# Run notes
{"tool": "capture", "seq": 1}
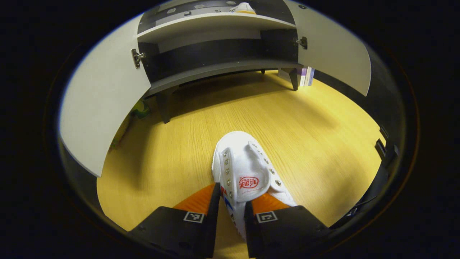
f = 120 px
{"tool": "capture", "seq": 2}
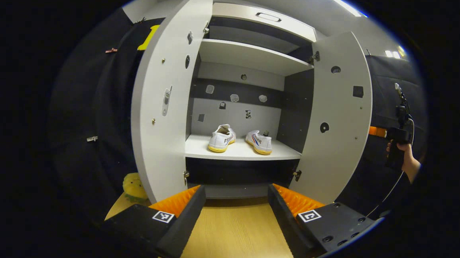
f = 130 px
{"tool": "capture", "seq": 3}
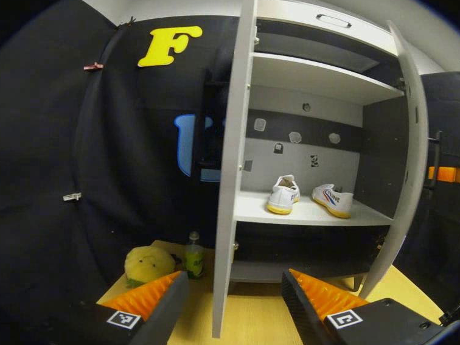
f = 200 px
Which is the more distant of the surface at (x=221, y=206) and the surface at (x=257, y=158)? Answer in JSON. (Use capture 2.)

{"answer": "surface at (x=221, y=206)"}

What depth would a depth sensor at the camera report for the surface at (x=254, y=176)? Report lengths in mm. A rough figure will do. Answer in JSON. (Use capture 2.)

{"answer_mm": 584}

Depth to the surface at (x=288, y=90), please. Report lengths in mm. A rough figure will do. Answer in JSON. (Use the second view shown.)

{"answer_mm": 593}

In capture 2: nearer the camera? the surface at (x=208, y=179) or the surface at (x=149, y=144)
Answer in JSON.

{"answer": "surface at (x=149, y=144)"}

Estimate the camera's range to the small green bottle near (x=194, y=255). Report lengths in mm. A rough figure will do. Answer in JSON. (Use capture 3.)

{"answer_mm": 581}

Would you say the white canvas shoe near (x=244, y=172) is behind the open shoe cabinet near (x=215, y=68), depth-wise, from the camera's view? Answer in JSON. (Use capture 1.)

{"answer": false}

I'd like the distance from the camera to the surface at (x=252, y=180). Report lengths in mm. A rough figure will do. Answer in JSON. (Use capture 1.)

{"answer_mm": 115}

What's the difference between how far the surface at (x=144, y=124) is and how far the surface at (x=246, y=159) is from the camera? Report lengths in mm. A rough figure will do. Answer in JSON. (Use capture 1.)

{"answer_mm": 163}

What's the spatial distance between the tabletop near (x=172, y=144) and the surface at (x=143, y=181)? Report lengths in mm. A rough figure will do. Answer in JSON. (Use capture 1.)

{"answer_mm": 122}

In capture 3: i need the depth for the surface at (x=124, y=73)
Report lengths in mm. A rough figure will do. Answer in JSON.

{"answer_mm": 738}

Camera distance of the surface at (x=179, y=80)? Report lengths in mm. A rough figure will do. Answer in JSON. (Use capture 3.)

{"answer_mm": 754}

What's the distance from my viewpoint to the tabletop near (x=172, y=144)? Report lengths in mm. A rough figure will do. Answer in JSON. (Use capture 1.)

{"answer_mm": 234}

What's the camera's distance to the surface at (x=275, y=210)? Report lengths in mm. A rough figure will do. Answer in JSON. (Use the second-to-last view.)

{"answer_mm": 99}

